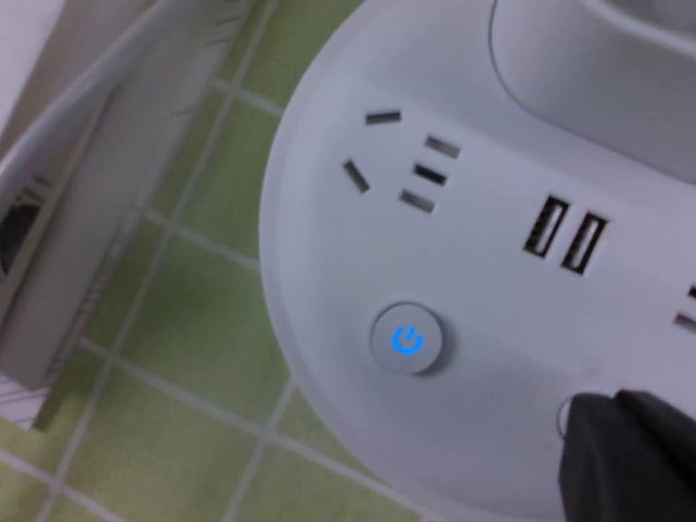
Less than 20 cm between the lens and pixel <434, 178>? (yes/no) yes
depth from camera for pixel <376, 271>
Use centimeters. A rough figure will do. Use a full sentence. Pixel <376, 271> sits 15 cm from the camera.
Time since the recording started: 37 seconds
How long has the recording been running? 37 seconds
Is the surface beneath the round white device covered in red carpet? No, it is a green surface with pale grid lines.
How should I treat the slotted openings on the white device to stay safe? Keep them dry and put nothing but a proper plug into them.
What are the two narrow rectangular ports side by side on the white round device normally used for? They are USB ports, normally used for charging or powering small devices by cable.
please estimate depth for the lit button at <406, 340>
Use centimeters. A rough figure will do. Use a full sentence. The lit button at <406, 340> sits 15 cm from the camera.
